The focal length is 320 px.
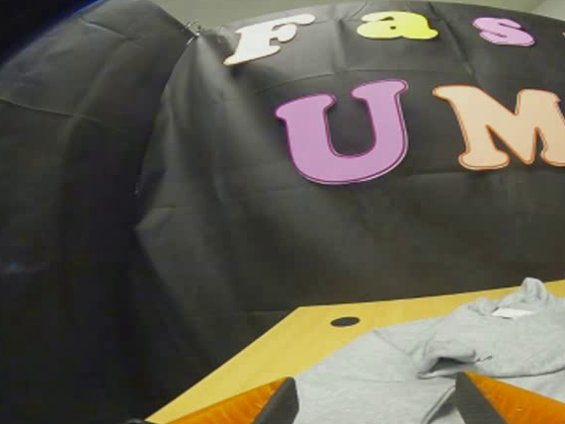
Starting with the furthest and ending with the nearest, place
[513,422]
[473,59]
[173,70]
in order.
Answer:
[173,70] → [473,59] → [513,422]

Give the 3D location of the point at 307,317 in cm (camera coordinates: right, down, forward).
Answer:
(4.4, 23.8, 59.8)

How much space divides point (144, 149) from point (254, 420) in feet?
2.839

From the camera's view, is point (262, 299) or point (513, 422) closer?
point (513, 422)

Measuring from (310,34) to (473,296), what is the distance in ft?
2.802

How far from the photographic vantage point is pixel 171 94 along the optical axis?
84.0cm

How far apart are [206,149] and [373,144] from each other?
409 millimetres

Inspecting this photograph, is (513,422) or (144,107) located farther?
(144,107)

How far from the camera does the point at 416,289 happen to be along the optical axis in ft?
2.015

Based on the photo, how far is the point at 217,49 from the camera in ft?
2.702

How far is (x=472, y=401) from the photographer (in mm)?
87

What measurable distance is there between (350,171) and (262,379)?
0.500 meters

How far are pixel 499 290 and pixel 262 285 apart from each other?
0.531 meters

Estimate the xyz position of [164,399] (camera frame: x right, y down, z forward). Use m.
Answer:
(-0.363, 0.529, 0.670)

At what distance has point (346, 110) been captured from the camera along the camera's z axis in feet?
2.265

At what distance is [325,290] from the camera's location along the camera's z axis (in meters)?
0.673

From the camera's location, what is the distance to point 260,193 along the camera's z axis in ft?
2.402

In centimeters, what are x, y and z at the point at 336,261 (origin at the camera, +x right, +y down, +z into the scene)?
(11.6, 12.2, 67.2)

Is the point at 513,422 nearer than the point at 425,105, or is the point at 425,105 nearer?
the point at 513,422

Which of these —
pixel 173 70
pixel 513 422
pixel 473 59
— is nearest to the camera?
pixel 513 422

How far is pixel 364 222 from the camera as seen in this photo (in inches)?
26.04

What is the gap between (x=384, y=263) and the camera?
0.640 m

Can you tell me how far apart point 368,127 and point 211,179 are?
0.393 metres
